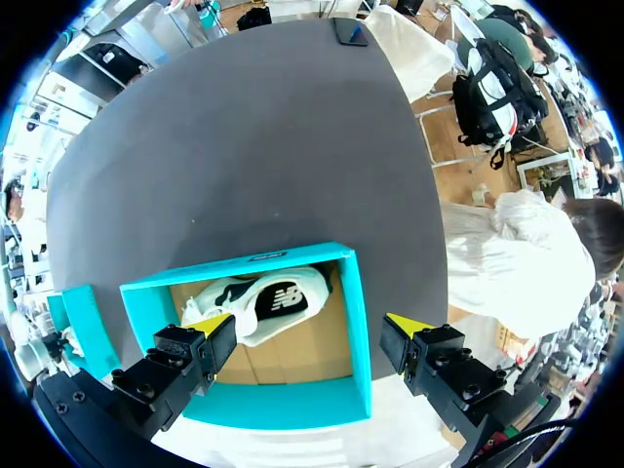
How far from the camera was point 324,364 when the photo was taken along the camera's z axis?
1.201ft

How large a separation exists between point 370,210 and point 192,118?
434 millimetres

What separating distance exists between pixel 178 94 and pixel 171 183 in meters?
0.25

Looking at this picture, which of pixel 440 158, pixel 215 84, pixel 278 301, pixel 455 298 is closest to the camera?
pixel 278 301

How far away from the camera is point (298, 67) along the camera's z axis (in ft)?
1.15

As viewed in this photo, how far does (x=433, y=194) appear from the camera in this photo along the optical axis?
0.36 metres

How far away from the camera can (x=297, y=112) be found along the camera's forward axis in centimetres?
35.5

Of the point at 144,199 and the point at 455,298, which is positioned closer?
the point at 144,199

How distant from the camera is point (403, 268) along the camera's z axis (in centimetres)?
36.9

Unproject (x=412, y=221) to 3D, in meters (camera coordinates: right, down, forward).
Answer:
(0.199, -0.033, 0.365)

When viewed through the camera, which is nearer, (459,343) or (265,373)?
(459,343)

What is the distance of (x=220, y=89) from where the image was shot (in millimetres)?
349

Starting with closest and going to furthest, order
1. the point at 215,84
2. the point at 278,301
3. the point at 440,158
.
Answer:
the point at 278,301, the point at 215,84, the point at 440,158

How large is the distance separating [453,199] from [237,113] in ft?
4.43

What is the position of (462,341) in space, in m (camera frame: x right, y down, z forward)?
(0.065, 0.044, 0.062)

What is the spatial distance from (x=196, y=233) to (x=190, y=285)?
10.5 centimetres

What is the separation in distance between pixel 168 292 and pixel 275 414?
326 millimetres

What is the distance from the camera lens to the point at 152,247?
1.188 ft

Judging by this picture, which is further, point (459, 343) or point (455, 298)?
point (455, 298)

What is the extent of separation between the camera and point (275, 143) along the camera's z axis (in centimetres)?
35.7

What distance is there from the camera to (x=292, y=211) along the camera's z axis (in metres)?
0.36

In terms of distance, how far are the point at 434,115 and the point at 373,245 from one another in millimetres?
1385

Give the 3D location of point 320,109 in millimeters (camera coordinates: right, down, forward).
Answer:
(20, -258, 355)
